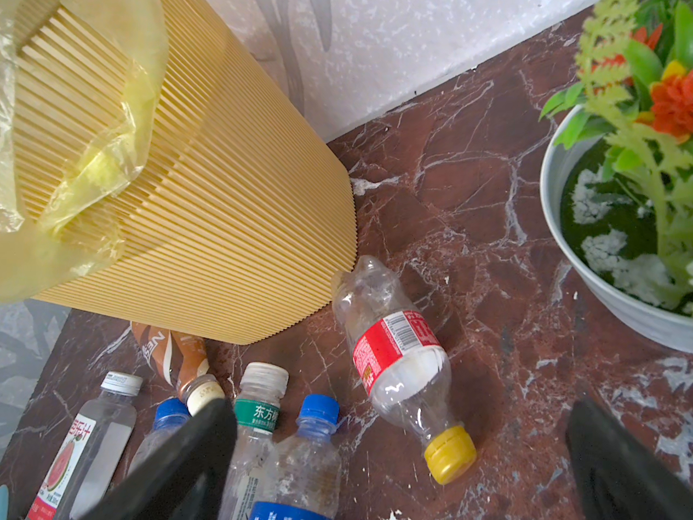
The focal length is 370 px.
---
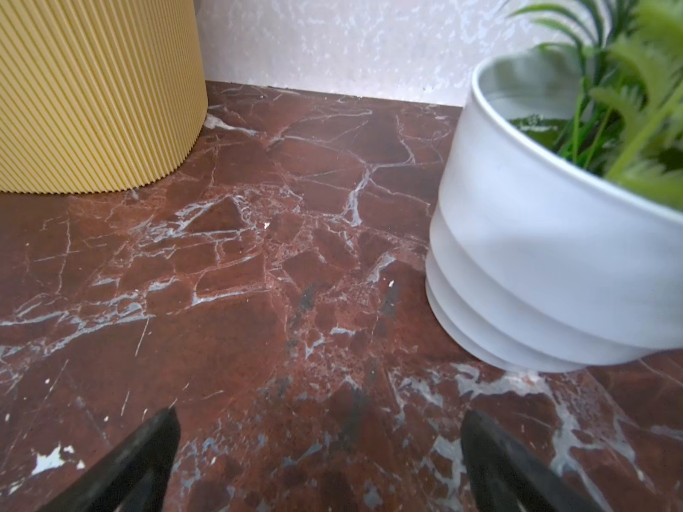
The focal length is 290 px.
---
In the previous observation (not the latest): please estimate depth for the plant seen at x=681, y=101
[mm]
124
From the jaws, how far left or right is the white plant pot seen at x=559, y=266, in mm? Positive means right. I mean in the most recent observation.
79
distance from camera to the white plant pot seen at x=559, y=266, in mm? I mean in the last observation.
91
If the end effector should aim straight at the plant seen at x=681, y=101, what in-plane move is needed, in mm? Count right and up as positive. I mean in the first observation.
97, 61
